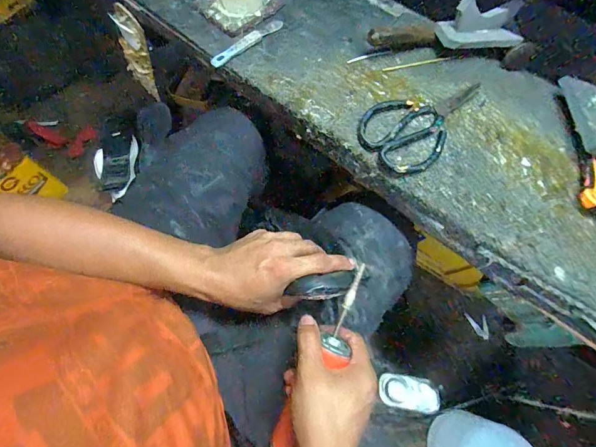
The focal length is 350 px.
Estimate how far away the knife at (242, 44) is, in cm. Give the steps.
Edges: (211, 65), (282, 20)
True span across the view ≈ 12.8 cm
Apparent span = √((282 - 211)² + (65 - 20)²) = 84 px
Distance from the camera = focal length × true span / apparent span = 350 × 12.8 / 84 = 53.3 cm
